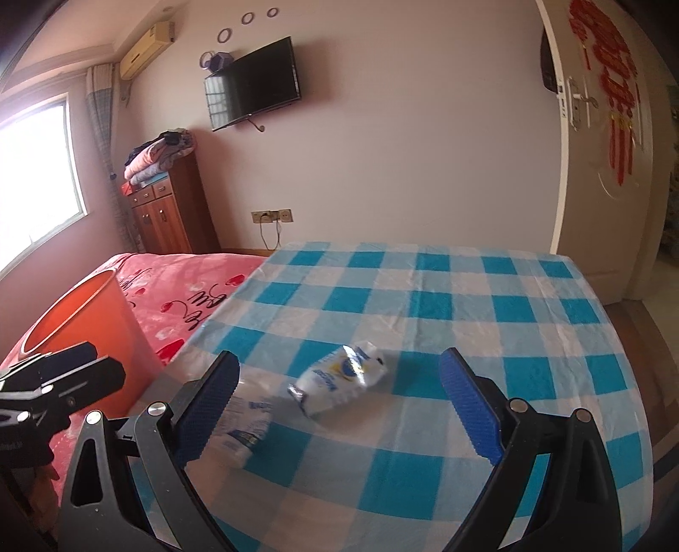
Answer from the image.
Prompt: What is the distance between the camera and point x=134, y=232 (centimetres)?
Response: 203.7

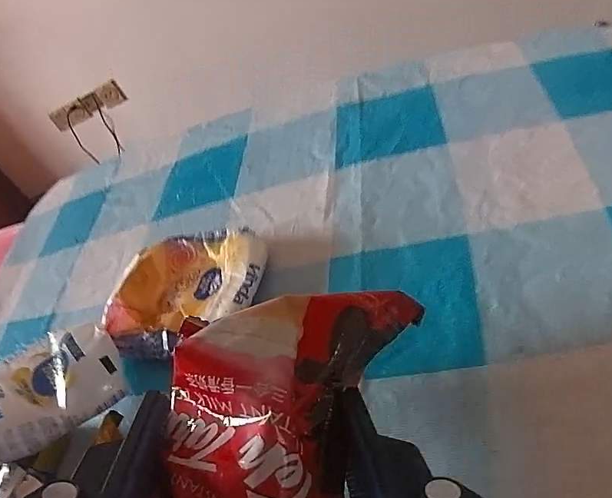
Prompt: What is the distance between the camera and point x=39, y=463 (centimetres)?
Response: 15.6

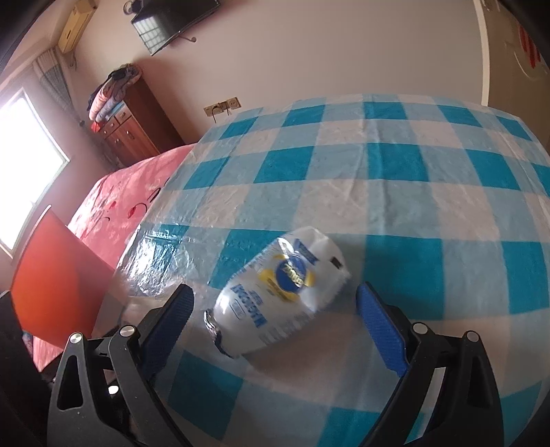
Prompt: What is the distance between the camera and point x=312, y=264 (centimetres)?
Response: 11.6

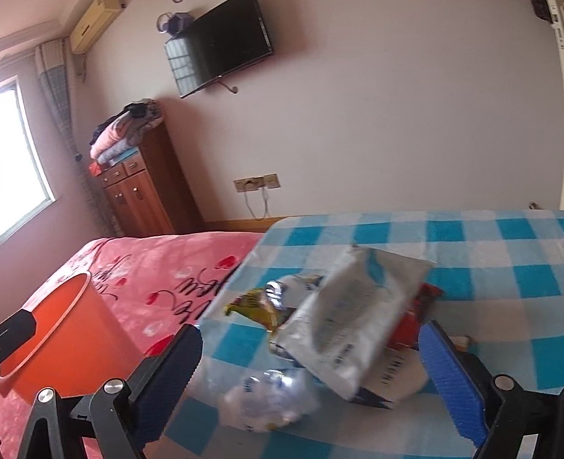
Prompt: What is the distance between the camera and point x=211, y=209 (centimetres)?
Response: 215.7

